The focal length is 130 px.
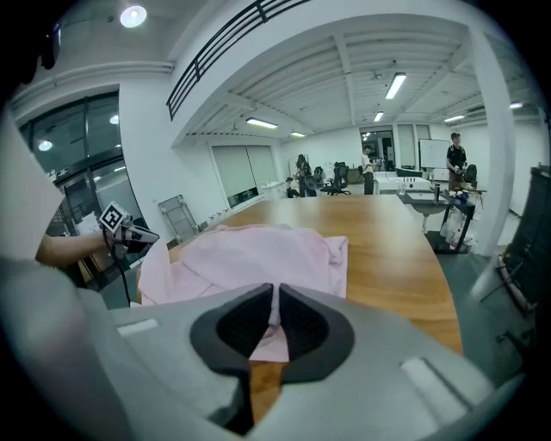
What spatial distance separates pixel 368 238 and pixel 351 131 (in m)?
6.65

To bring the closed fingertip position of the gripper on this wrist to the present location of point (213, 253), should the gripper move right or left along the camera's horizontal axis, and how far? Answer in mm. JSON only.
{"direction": "left", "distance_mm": 191}

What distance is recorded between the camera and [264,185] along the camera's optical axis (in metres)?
4.74

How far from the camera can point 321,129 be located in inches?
202.39

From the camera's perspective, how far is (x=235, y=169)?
4.54 meters

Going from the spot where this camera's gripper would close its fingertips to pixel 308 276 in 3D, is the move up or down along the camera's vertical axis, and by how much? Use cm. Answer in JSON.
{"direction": "down", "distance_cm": 5.0}

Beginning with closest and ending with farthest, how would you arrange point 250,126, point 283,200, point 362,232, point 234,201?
point 362,232
point 283,200
point 250,126
point 234,201

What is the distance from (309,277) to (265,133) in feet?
19.63

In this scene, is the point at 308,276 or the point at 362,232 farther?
the point at 362,232

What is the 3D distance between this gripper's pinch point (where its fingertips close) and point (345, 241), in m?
0.30

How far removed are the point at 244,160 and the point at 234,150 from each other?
57.2 cm

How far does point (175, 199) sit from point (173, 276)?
130.06 inches

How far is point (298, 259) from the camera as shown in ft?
0.87

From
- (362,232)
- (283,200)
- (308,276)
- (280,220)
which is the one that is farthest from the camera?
(283,200)

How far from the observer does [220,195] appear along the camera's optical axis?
155.12 inches

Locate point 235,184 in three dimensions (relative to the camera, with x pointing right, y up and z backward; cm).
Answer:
(-151.7, 134.2, -459.8)

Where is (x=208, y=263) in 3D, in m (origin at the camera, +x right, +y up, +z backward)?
(-0.206, -0.128, -0.359)

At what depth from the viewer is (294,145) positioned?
6.18 meters

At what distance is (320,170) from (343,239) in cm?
665.0

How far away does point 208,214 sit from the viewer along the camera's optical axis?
3585mm

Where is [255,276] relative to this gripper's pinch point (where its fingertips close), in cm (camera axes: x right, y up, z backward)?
(-3.8, -6.7, -15.7)

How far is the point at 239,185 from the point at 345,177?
3781 millimetres

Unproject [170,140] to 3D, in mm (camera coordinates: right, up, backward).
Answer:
(-2613, 1987, -2378)

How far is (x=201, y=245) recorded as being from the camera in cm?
42.5

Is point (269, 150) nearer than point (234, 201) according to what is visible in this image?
No

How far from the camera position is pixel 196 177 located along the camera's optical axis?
324.2 cm

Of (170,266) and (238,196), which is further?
(238,196)
